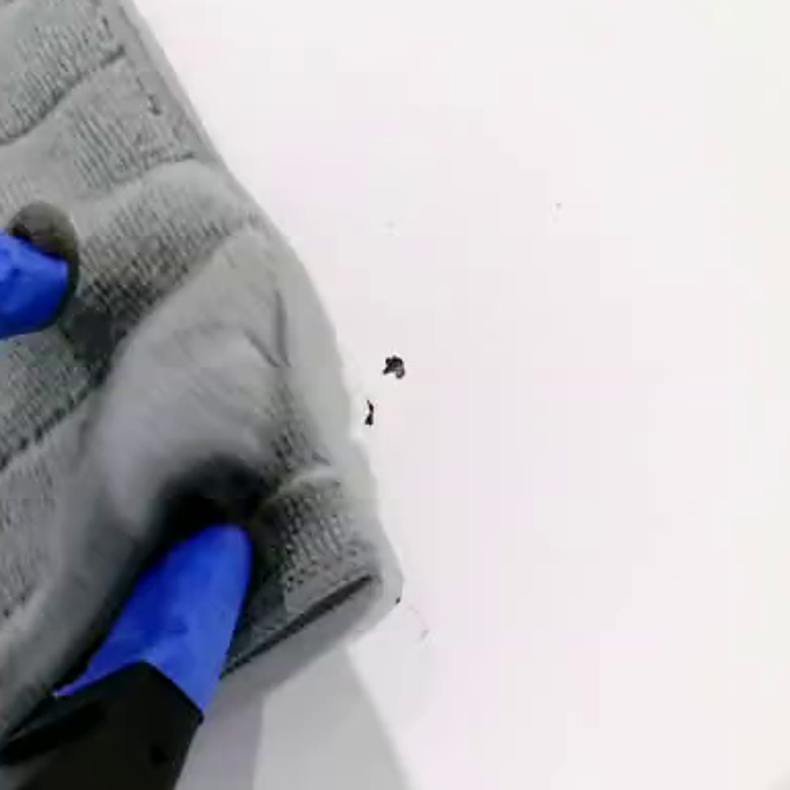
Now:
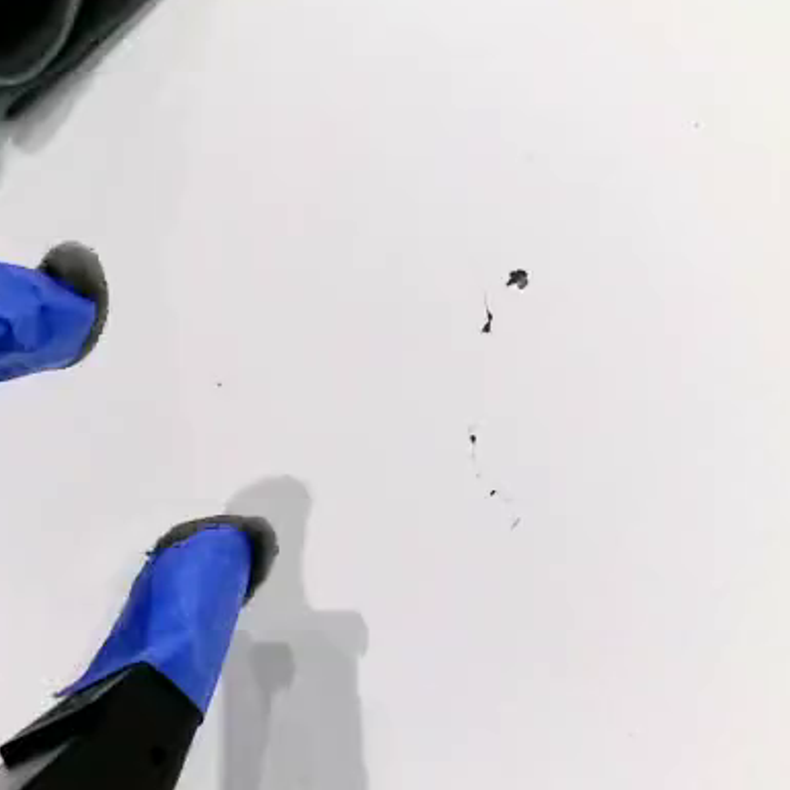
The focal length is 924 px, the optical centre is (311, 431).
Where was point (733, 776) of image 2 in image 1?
out of view
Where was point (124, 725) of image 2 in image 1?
on the gripper
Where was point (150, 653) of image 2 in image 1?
on the gripper
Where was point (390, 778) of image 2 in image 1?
out of view
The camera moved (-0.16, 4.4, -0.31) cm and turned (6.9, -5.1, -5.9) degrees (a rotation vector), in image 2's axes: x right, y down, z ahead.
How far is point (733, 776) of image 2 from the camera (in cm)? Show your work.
In image 1: out of view, so can't triangulate
Depth by eye ≈ 9.7 cm
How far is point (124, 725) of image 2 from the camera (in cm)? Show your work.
In image 1: it moves with the camera, so can't triangulate
Depth by eye ≈ 9.1 cm
